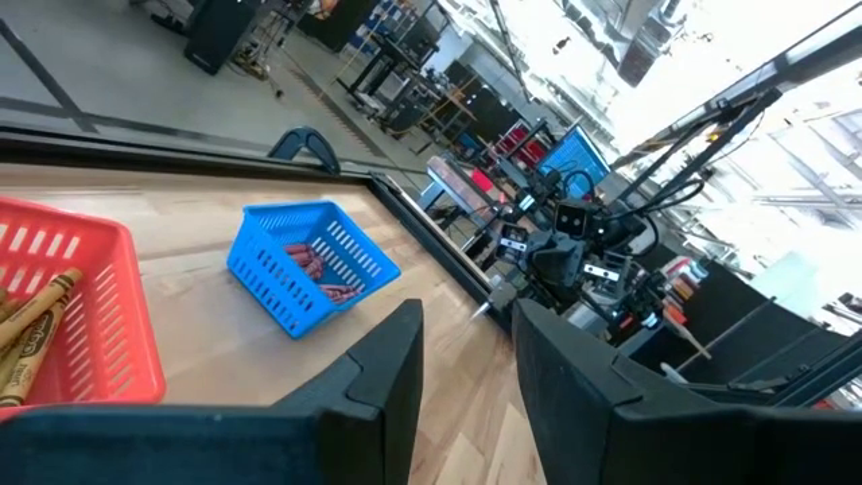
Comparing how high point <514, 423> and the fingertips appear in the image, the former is lower.
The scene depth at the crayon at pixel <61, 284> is 22cm.
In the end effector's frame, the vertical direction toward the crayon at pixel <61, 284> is down.
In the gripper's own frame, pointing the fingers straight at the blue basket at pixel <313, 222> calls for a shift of 14cm to the left and 8cm down.
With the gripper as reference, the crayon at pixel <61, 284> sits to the left.
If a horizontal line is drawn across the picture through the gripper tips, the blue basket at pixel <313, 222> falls above it.
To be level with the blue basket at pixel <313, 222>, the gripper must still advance 35cm.
